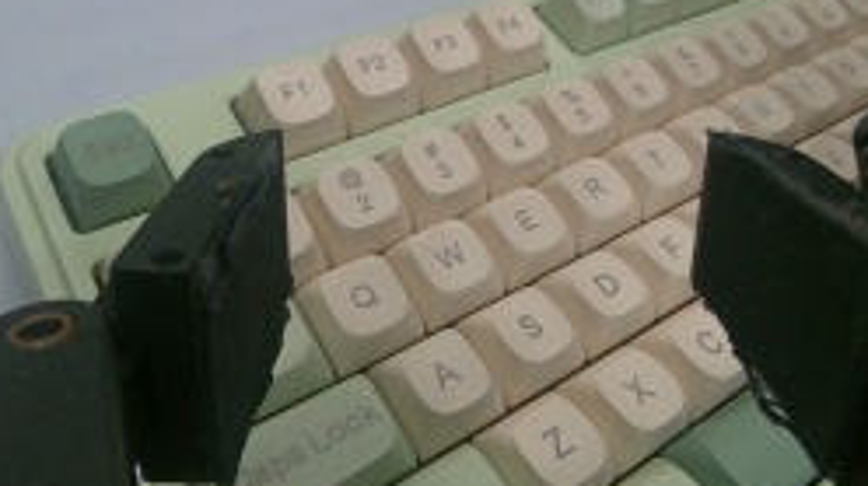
how wide the key located at (435, 379) is in meters? Number only. Answer: 0.017
For this image, determine the depth of the keyboard. Report lengths in meters. Number only. Answer: 0.122
How far from the keyboard located at (516, 442) is the key located at (435, 379) in meters? Number only. Answer: 0.016
